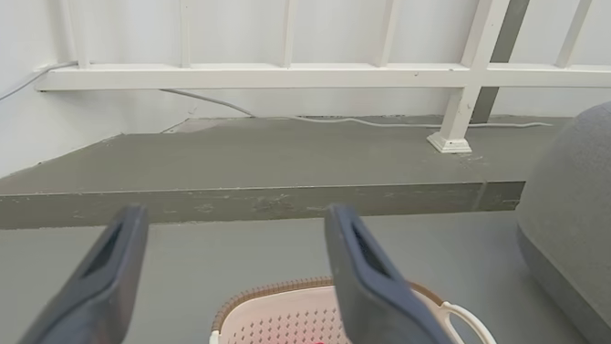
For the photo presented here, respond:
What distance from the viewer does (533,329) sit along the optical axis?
742 millimetres

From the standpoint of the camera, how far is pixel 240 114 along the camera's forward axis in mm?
1156

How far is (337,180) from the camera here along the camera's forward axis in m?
0.921

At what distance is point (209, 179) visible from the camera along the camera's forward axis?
86.8 centimetres

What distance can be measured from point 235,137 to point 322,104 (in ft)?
0.945

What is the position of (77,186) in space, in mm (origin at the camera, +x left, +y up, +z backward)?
(432, -26, -784)

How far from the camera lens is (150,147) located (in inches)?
37.70

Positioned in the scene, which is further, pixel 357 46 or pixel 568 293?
pixel 357 46

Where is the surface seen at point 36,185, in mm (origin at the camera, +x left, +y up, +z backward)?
(508, -23, -765)

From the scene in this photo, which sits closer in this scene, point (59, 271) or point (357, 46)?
point (59, 271)

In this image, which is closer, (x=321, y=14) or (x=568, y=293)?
(x=568, y=293)

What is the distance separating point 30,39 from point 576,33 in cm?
109.8

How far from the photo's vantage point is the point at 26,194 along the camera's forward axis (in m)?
0.740

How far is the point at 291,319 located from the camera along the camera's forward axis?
0.575 metres

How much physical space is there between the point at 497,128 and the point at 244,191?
0.736 m

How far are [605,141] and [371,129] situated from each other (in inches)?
21.81

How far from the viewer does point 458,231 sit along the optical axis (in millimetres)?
943

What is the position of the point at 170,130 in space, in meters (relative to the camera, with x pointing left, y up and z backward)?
(0.332, 0.105, -1.072)

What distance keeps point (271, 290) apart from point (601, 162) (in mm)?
469

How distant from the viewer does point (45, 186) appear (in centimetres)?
76.9

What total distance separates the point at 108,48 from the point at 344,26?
58.1cm
